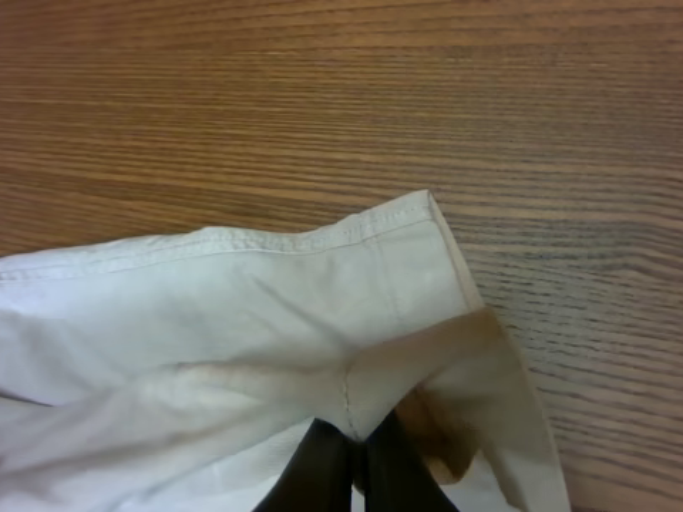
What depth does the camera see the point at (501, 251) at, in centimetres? Maybe 19.2 centimetres.
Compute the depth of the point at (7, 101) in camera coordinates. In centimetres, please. That's 28.9 centimetres.
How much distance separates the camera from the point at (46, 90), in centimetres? Looks like 28.2 centimetres.
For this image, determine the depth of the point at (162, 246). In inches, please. I'd say 9.0 inches.
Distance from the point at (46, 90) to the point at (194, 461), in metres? That's roughly 0.236 metres.
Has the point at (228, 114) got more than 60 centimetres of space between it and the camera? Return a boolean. false
